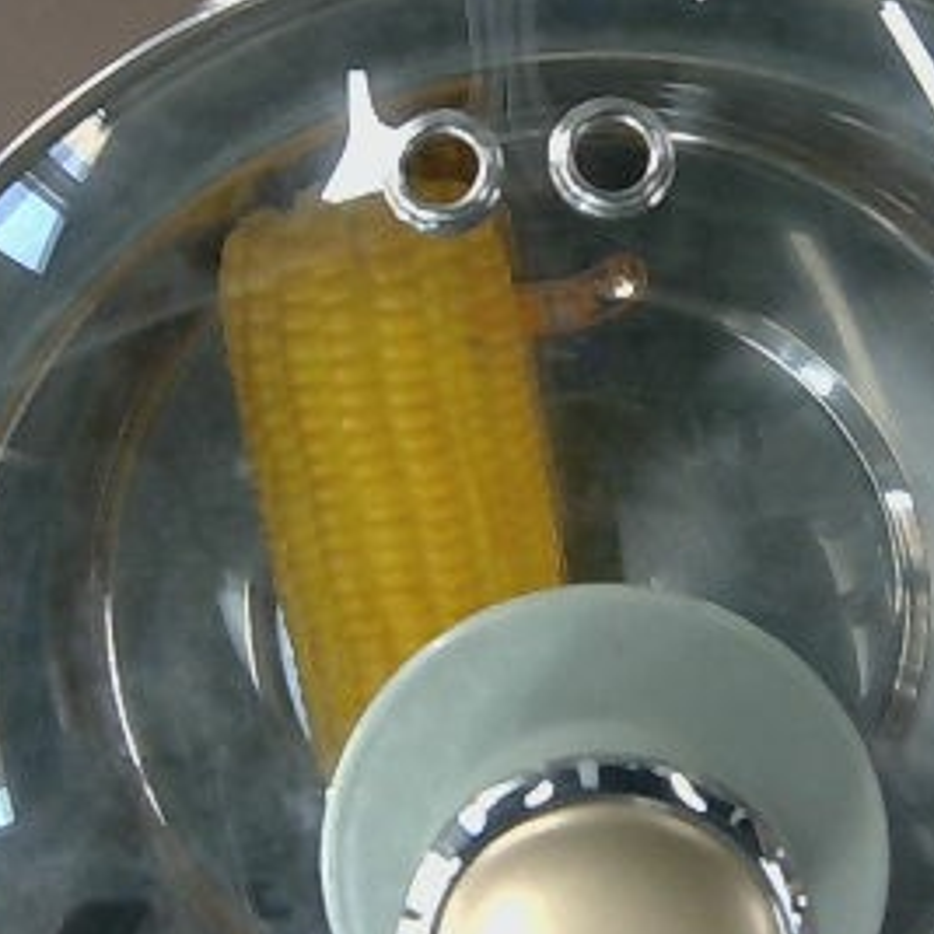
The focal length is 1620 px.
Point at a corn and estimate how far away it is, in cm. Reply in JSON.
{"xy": [383, 362], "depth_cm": 26.5}
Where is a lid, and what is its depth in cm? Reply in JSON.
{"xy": [529, 246], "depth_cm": 27.2}
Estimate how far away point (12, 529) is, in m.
0.250
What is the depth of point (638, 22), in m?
0.230
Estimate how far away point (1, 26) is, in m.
0.354
